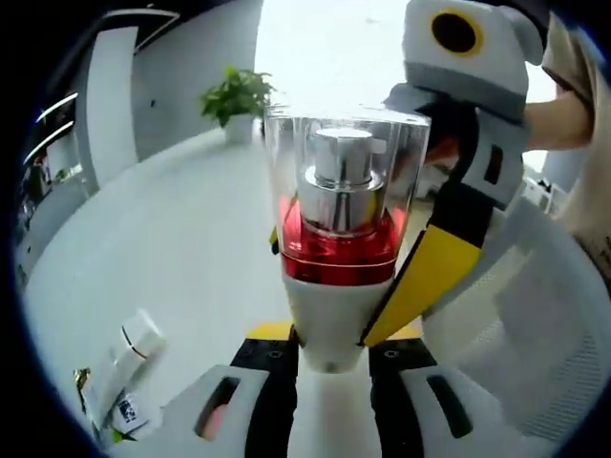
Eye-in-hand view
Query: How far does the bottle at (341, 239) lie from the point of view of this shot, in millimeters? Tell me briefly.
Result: Measured from the camera, the bottle at (341, 239) is 55 mm away.
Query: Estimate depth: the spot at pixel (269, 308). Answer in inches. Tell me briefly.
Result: The spot at pixel (269, 308) has a depth from the camera of 7.5 in.
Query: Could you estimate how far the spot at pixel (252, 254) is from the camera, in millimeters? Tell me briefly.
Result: Along the camera's viewing axis, the spot at pixel (252, 254) is 250 mm out.
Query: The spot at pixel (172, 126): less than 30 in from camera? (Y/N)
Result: N
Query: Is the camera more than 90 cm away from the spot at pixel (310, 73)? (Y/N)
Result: Y
